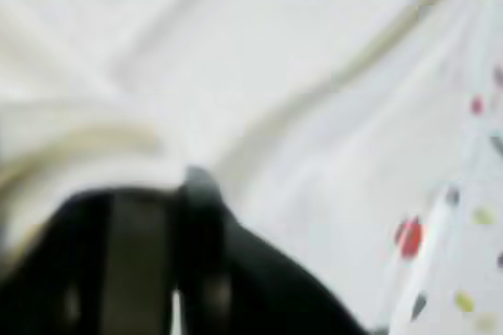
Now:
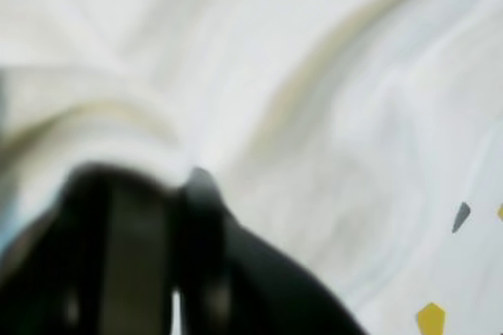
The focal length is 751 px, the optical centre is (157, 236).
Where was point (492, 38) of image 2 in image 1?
[436, 148]
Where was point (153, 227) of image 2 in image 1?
on the gripper
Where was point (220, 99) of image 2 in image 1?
hidden
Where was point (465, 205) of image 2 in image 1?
[422, 295]
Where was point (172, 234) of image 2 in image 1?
on the gripper
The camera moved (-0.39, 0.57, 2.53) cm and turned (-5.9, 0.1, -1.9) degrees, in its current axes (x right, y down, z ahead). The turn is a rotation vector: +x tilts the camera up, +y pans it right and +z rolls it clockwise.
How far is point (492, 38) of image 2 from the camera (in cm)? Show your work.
In image 1: (436, 148)
Lens distortion: small
Without the rotation = (436, 148) rotated by (5.9, -0.1, 1.9) degrees = (443, 78)
Disparity in x = 443 - 492 = -49 px
Pixels from centre = 443 - 157 = 286 px
Depth = (focal length * move right - pixels from centre * move ahead) / disparity = (751 * (-0.39) - 286 * 2.53) / (-49) = (-292.89 - 723.58) / (-49) = -1016.47 / (-49) = 20.7 cm
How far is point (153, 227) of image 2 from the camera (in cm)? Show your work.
In image 1: it moves with the camera, so can't triangulate
Depth ≈ 9.5 cm
